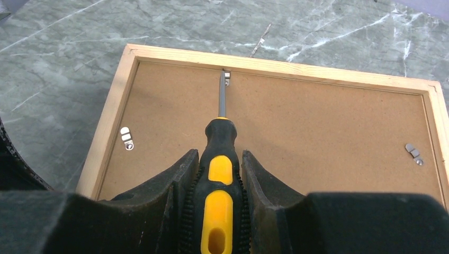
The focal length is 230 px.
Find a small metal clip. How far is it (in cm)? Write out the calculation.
Location: (412, 150)
Opposite edges: (407, 144), (422, 164)
Size in the image = sqrt((422 - 407)^2 + (164 - 144)^2) = 25 px
Physical size: about 2.3 cm
Distance from the camera = focal length * physical size / size in the image = 230 * 2.3 / 25 = 21.2 cm
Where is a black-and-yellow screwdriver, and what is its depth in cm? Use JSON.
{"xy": [215, 223], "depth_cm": 8.9}
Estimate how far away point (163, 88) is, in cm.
23.7
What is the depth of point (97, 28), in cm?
27.2
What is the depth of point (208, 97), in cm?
23.5
